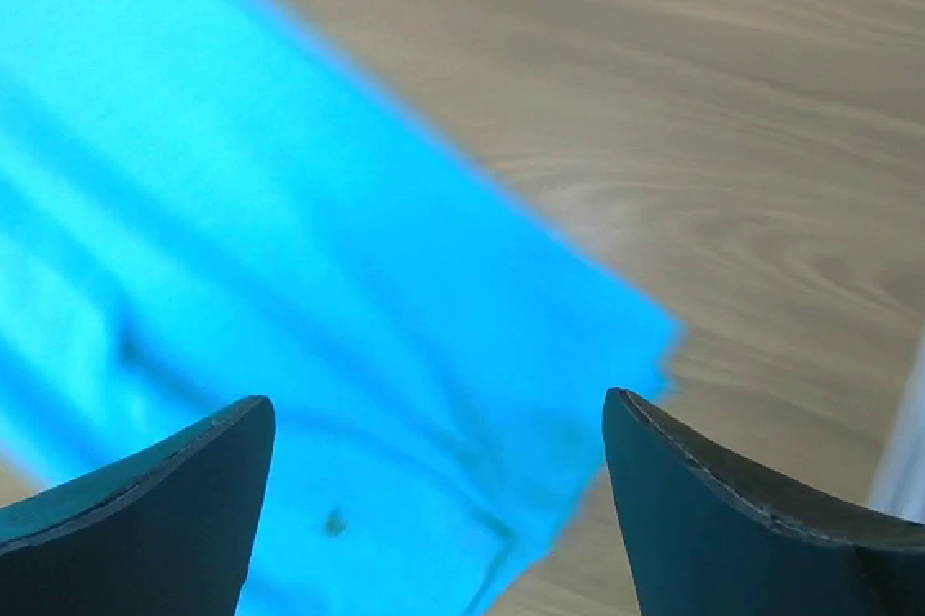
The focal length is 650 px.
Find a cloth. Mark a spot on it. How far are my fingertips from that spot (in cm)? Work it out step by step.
Where the fingertips would meet: at (436, 408), depth ≈ 14.9 cm
Cloth: at (192, 218), depth ≈ 26.4 cm
Forward = object depth - fingertip depth = 26.4 - 14.9 = 11.5 cm
Right of the fingertips ≈ -10.4 cm
Down from the fingertips ≈ -6.3 cm
Straight-line distance = sqrt(forward^2 + right^2 + down^2) = sqrt(11.5^2 + (-10.4)^2 + (-6.3)^2) = 16.7 cm
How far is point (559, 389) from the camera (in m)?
0.263
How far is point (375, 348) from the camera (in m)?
0.267
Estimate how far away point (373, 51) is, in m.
0.256
